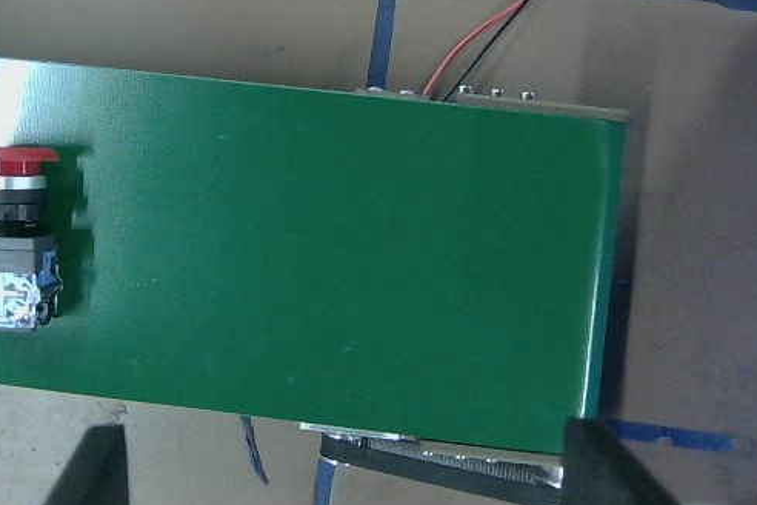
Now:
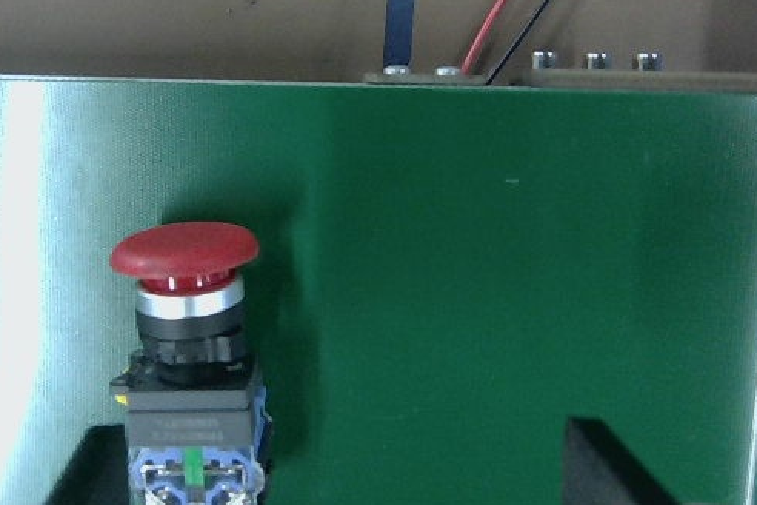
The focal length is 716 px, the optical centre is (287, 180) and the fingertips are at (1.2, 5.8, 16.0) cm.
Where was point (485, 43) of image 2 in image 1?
[434, 88]
